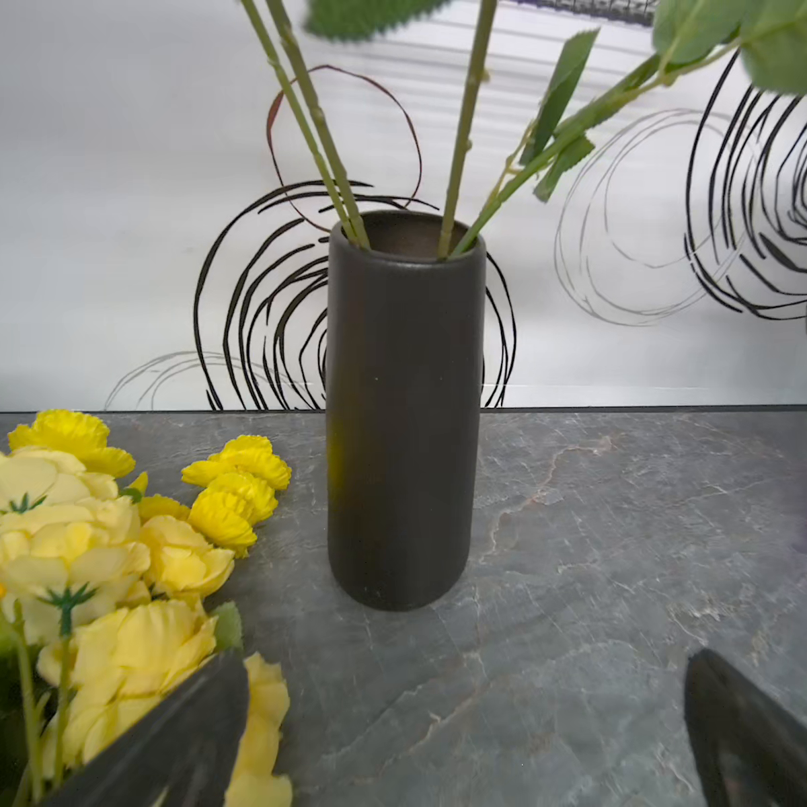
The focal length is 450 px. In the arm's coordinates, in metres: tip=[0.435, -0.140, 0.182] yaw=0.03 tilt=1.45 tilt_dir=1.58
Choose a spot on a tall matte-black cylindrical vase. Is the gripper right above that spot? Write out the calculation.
Tall matte-black cylindrical vase: at (402, 418)
Where the gripper would land: below the picture
Error right in the picture ~ -0.027 m
Error up in the picture ~ 0.125 m
Picture right, in the arm's axes = (cos(yaw), sin(yaw)) = (cos(0.03), sin(0.03)) = (1.000, 0.030)
Picture up, in the arm's axes = (-sin(yaw), cos(yaw)) = (-0.030, 1.000)
Move = error right * picture right + error up * picture up = -0.027 * (1.000, 0.030) + 0.125 * (-0.030, 1.000) = (-0.031, 0.124) m
New position = tip + move = (0.435, -0.140) + (-0.031, 0.124) = (0.404, -0.016) m
Length of the move = sqrt((-0.031)**2 + 0.124**2) = 0.128 m
Lined up (within 0.02 m)? 0.128 >= 0.02, so no
